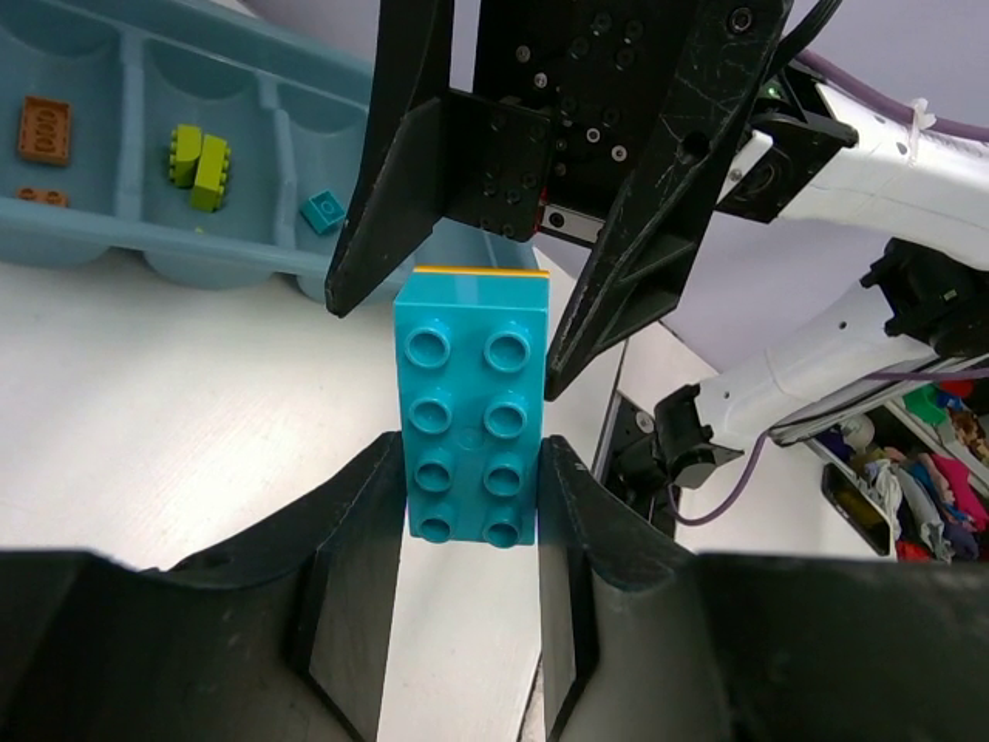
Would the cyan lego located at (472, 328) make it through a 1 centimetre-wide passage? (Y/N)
N
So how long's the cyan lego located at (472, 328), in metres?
0.062
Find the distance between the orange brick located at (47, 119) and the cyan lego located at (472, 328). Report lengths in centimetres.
55.1
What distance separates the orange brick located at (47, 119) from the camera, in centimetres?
48.7
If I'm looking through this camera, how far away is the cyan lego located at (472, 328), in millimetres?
119
